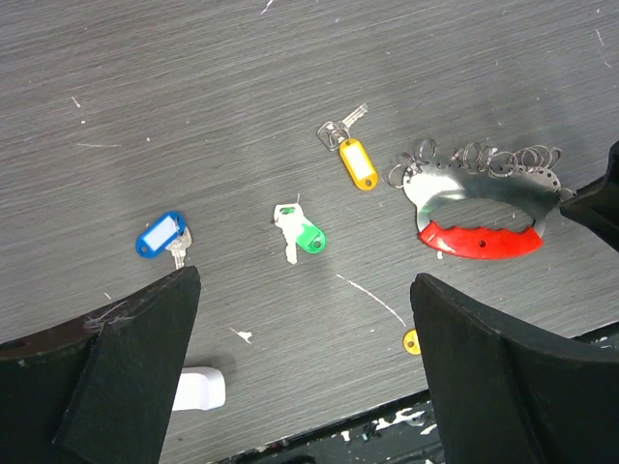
Prompt: To keep clear of the blue-tagged key seen at 168,226, which way should the gripper head, left or right, from the camera's view?
Response: right

Prompt: If the blue-tagged key seen at 168,226 were stacked directly on top of the yellow-tagged key seen at 353,154, which way would the blue-tagged key seen at 168,226 have to shift sideways in the image: left or right?
Response: right

